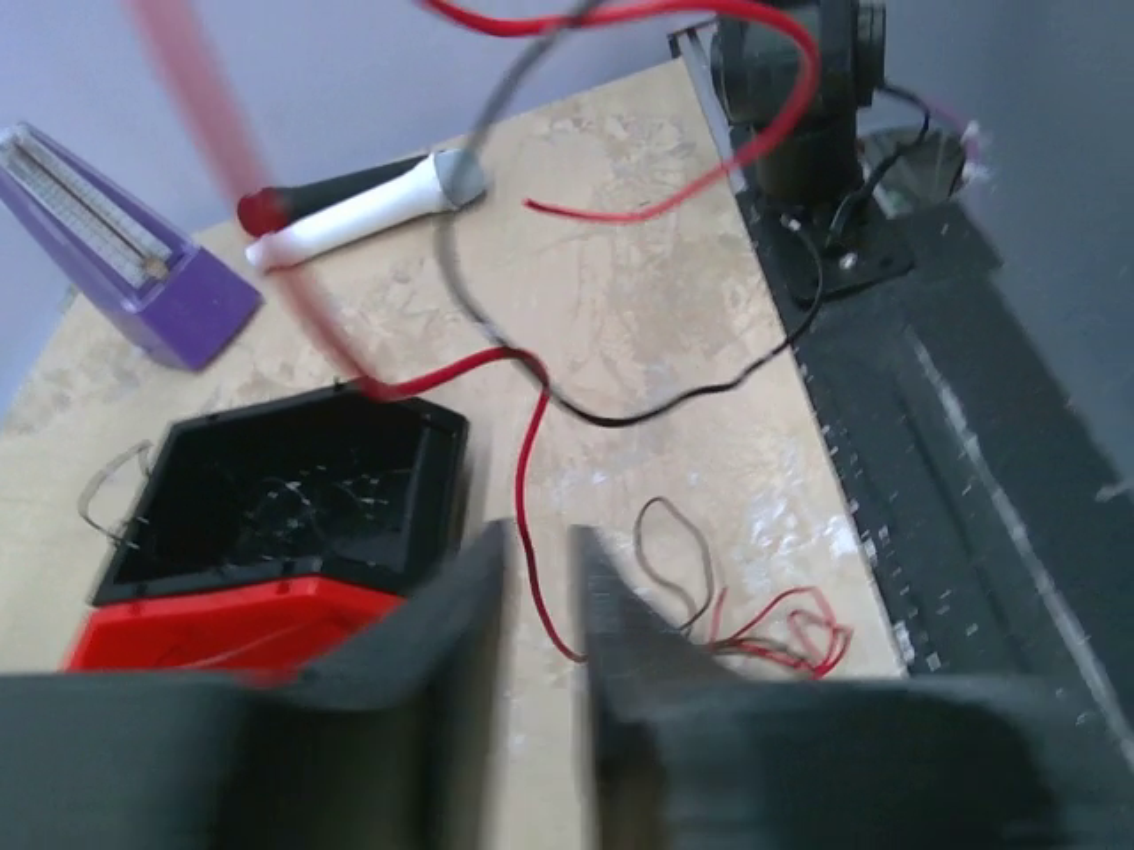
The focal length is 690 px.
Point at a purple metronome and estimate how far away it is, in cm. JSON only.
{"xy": [167, 293], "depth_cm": 55.1}
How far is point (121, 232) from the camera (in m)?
0.54
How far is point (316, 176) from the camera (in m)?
0.74
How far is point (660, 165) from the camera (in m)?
0.55
